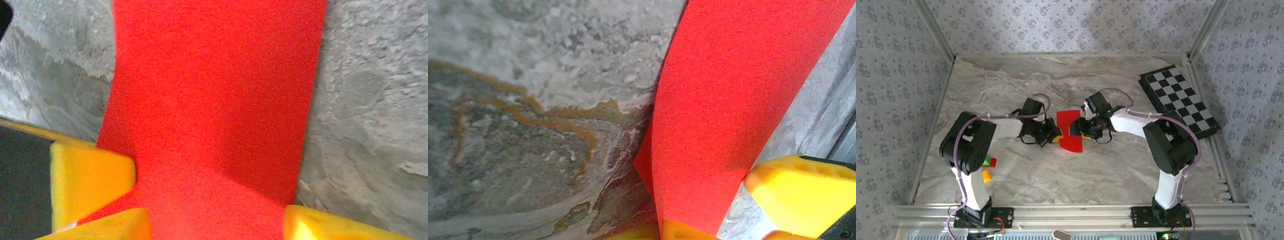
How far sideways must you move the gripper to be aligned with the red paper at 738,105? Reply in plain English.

The arm's lateral step to align the jaws with the red paper at 738,105 is 1.1 inches right.

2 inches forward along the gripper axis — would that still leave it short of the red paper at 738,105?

No.

